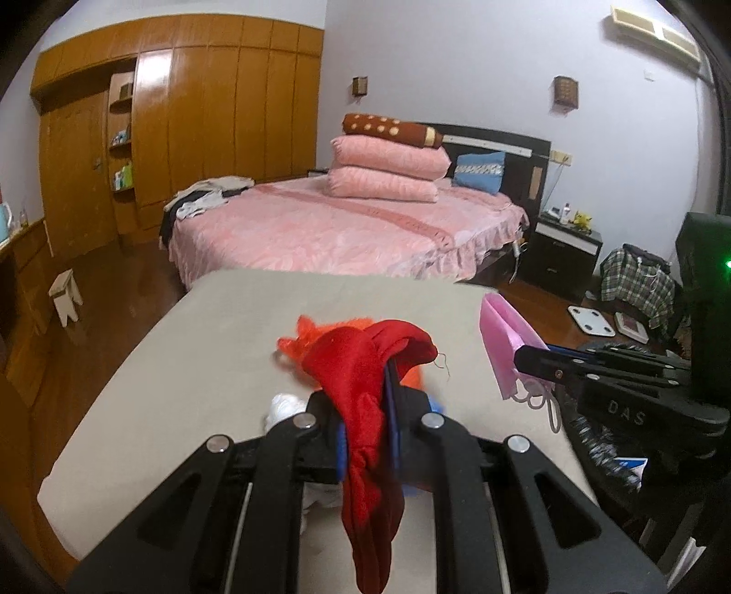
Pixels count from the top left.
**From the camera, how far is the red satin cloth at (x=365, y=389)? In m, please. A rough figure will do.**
Approx. 0.1m

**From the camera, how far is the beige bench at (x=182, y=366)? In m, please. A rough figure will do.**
Approx. 0.3m

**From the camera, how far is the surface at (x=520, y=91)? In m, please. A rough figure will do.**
Approx. 1.5m

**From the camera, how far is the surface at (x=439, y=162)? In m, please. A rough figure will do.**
Approx. 1.3m

